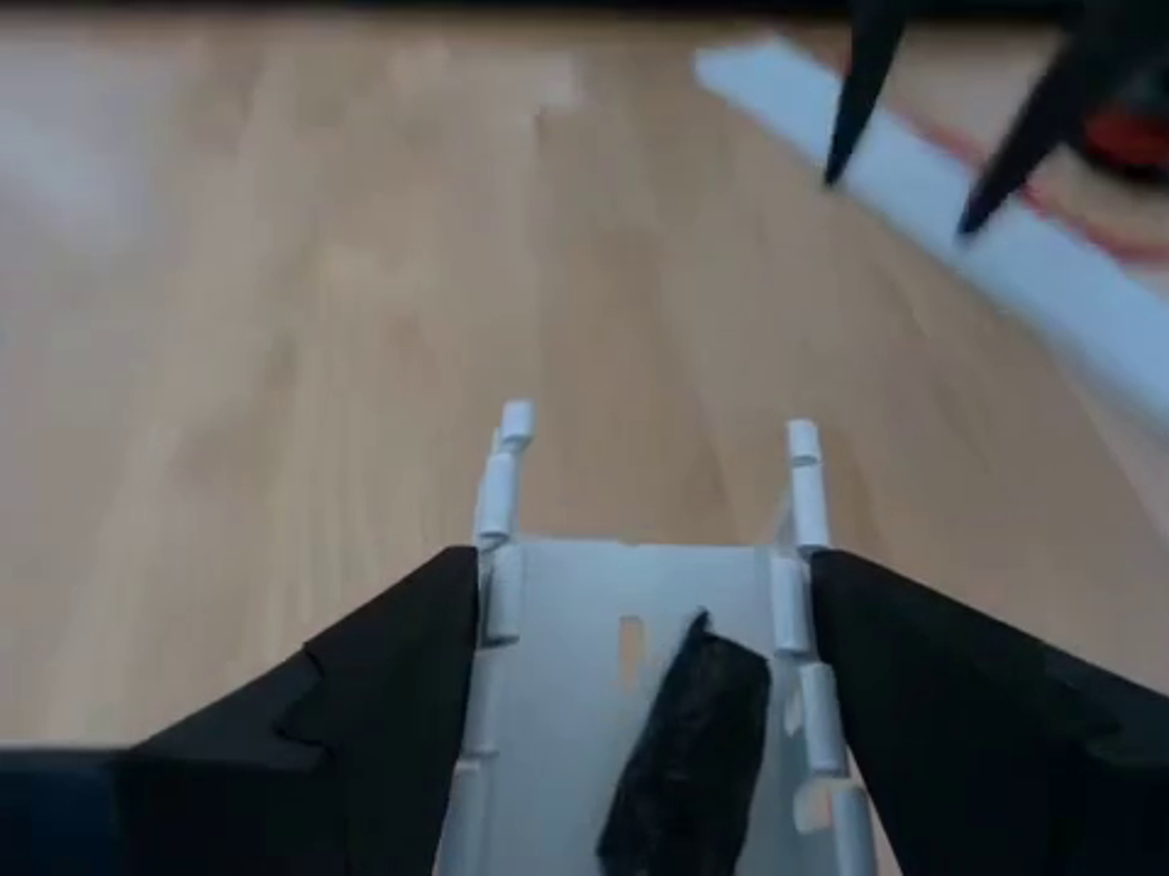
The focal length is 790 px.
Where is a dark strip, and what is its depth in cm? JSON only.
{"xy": [682, 733], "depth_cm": 9.6}
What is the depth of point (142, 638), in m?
0.190
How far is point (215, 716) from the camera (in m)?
0.062
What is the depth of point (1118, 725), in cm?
6.0
